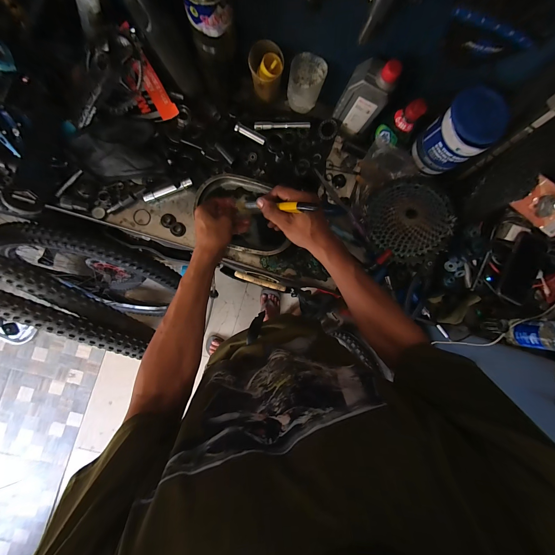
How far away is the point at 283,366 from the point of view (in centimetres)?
35.0

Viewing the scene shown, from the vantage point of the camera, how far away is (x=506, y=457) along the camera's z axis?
0.18 metres

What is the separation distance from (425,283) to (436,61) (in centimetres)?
41.0

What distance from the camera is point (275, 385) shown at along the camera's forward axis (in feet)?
1.04

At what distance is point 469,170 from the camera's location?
545mm

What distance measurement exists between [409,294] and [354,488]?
1.602 ft

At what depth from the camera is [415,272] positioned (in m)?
0.58

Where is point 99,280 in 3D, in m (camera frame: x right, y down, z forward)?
(-0.715, 0.012, 1.032)

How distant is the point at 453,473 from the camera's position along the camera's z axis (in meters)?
0.18

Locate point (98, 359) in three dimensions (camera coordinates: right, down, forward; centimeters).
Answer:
(-92.9, 42.8, 133.6)

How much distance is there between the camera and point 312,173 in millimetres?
596

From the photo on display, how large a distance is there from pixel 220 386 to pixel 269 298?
1.04 meters

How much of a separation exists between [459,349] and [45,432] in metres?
1.88

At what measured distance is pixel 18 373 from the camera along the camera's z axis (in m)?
1.29

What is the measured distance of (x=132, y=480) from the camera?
226 mm

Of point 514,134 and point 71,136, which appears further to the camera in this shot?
point 71,136

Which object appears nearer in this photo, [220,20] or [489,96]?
[220,20]

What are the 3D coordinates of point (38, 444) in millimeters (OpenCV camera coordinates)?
(-1198, 836, 1288)

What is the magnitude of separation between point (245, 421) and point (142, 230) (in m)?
0.46

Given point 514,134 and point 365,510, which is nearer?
point 365,510

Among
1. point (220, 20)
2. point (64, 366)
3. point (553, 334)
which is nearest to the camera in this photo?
point (220, 20)

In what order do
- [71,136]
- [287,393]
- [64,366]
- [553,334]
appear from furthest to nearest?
[64,366] > [553,334] > [71,136] > [287,393]

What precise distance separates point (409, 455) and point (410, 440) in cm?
1.5
